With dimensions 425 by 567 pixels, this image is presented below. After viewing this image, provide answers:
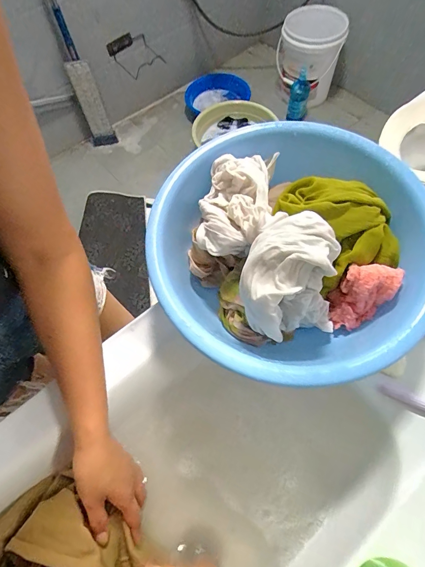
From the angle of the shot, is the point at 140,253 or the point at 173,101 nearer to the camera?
the point at 140,253

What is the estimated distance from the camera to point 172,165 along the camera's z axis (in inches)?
64.44

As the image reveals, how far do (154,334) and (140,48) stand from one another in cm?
143.6

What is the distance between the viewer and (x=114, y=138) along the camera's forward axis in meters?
1.565

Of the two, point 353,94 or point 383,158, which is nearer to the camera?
point 383,158

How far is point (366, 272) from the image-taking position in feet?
1.270

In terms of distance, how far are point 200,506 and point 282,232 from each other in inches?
14.58

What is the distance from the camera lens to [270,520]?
41.8cm

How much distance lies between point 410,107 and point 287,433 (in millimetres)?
1154

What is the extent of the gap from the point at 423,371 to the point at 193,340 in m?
0.299

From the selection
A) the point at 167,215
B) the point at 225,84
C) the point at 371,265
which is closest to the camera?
the point at 371,265

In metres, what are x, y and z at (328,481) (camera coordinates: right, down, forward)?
(0.145, 0.247, 0.418)

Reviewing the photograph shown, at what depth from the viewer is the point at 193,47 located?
1.455 meters

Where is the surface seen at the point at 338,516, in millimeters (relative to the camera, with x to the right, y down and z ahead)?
(151, 278, 400)

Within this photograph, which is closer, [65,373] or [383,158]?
[65,373]

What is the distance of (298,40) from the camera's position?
125.6 centimetres

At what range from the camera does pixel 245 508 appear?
42.5 centimetres

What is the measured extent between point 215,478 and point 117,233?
1.069 m

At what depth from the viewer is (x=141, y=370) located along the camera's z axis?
1.495ft

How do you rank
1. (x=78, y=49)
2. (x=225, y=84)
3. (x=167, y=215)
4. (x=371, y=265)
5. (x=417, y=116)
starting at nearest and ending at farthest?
(x=371, y=265) → (x=167, y=215) → (x=417, y=116) → (x=78, y=49) → (x=225, y=84)

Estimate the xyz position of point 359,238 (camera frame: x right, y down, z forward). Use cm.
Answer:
(17.6, -5.4, 39.8)

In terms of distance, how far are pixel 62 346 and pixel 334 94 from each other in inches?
67.35

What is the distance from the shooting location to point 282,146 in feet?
1.554
